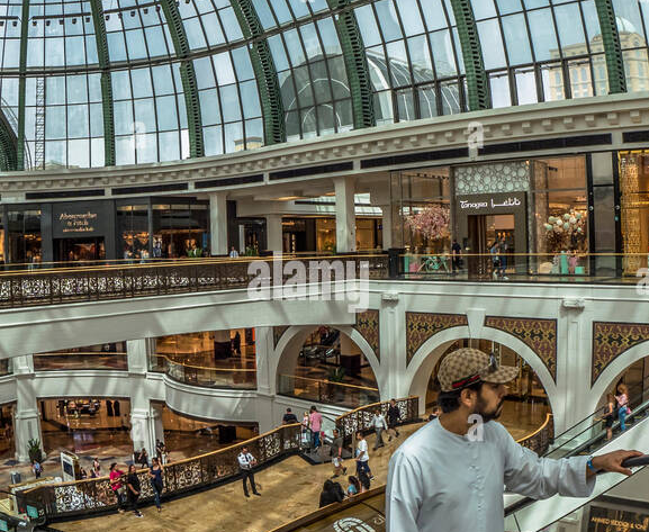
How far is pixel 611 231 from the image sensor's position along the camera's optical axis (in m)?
24.9

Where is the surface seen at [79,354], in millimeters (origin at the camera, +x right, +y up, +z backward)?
(-11844, -4342, -38087)

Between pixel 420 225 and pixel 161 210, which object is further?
pixel 161 210

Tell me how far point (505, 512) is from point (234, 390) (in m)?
28.7

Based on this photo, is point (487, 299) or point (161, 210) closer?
point (487, 299)

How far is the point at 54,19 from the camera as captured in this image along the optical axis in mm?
39021

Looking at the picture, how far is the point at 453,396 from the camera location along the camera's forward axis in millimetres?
2973

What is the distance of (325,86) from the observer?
3229 cm

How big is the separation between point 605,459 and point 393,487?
3.20ft

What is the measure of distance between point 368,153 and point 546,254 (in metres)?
9.87

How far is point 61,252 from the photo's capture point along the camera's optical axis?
40.3 m

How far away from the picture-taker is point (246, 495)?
17575 millimetres

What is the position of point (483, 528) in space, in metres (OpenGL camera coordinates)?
(0.59, -0.97, -2.90)

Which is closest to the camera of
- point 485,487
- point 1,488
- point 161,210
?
point 485,487

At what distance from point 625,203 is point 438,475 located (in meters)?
23.6

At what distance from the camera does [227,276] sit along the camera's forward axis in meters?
26.1

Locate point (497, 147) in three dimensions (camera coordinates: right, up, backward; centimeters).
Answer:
(565, 379, -2674)

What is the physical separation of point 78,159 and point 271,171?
1183cm

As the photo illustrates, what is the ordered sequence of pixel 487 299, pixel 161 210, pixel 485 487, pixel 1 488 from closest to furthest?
pixel 485 487 < pixel 487 299 < pixel 1 488 < pixel 161 210

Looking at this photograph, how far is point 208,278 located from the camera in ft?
84.4

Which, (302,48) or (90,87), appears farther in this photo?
(90,87)

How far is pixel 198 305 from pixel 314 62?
1237 cm

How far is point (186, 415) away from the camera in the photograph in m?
32.9
